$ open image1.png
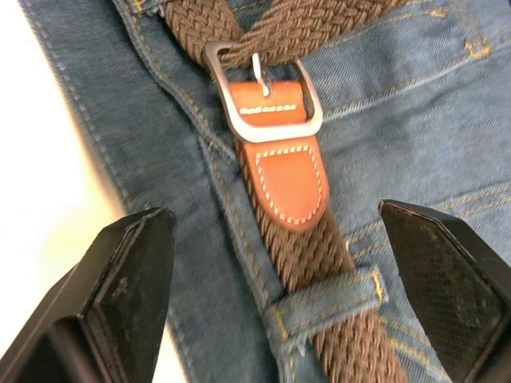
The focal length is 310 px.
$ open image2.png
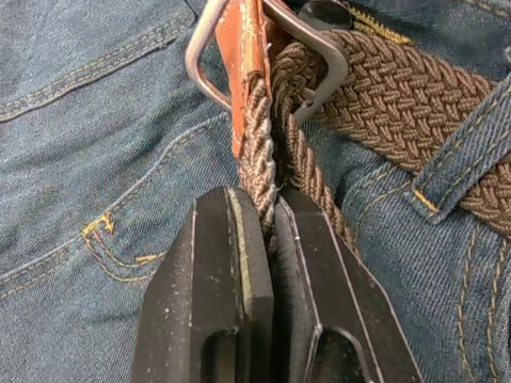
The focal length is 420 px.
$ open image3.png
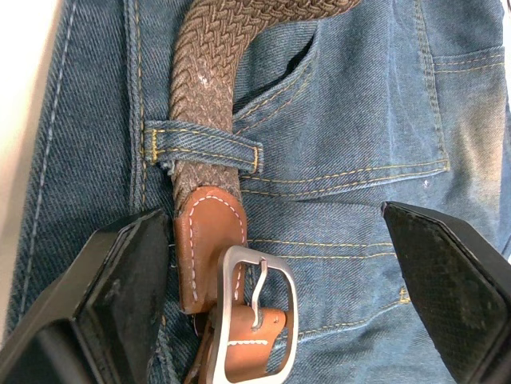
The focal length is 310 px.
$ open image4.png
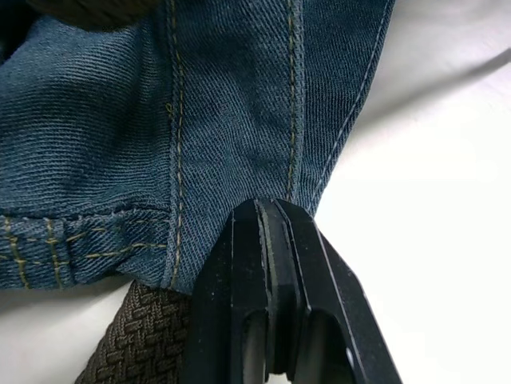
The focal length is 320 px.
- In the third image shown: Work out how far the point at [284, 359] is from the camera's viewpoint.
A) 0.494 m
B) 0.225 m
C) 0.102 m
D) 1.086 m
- C
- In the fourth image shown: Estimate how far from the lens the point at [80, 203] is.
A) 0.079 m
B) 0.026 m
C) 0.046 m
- A
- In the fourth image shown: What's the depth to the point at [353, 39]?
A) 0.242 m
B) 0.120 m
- B
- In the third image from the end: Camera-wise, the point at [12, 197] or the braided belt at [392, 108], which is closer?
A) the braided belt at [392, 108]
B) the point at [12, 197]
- A
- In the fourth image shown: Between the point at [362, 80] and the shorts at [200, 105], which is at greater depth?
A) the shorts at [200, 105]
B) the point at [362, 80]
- B
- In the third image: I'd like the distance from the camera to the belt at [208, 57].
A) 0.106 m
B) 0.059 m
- A
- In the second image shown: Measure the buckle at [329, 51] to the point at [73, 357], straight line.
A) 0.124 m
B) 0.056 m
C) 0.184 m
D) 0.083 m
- A
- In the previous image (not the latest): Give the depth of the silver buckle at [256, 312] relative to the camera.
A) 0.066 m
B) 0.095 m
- B
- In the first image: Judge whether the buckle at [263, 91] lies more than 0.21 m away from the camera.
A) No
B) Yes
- A
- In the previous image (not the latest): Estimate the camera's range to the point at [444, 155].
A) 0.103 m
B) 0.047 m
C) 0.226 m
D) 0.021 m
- C
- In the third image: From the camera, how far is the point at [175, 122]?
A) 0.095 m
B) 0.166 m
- A
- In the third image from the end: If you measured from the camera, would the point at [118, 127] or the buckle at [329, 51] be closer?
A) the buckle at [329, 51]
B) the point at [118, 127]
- A
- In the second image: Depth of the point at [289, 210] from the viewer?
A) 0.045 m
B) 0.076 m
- B
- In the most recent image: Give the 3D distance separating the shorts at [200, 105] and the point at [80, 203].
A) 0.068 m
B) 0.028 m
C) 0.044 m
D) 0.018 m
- C
